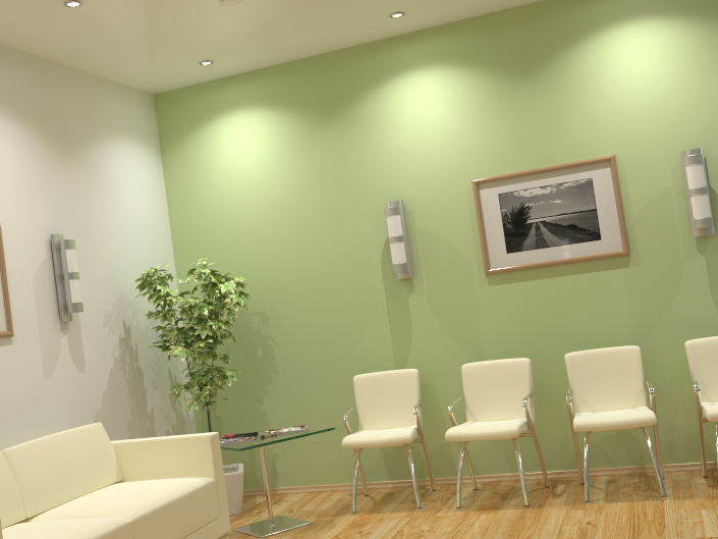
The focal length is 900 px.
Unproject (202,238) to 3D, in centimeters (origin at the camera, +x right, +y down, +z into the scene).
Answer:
(-128, -25, 729)

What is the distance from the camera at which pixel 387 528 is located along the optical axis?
5.63m

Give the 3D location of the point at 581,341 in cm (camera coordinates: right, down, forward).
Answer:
(154, 50, 639)

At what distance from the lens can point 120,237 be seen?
6657 mm

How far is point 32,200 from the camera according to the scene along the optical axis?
573 cm

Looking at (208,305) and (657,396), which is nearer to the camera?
(657,396)

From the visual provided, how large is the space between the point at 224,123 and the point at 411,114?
1552 mm

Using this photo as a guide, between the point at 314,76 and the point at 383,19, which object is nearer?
the point at 383,19

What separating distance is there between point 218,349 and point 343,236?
1.40 m

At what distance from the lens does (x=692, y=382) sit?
6.17m

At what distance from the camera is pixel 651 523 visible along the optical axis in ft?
16.5

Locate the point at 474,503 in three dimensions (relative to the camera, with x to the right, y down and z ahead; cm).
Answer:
(75, 154, 599)

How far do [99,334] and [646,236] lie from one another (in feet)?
12.5

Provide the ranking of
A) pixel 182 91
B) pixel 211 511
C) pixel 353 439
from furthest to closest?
pixel 182 91 > pixel 353 439 > pixel 211 511

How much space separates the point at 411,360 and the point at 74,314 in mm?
2459

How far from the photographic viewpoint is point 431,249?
6711 mm

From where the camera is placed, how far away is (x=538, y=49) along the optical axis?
21.2 feet

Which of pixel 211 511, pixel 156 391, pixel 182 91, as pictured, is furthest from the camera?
pixel 182 91

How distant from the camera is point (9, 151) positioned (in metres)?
5.58

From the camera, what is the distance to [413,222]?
6.75 metres

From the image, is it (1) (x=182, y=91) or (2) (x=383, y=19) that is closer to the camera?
(2) (x=383, y=19)

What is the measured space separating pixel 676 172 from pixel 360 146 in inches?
88.7

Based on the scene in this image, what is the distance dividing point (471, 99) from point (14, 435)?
3861mm
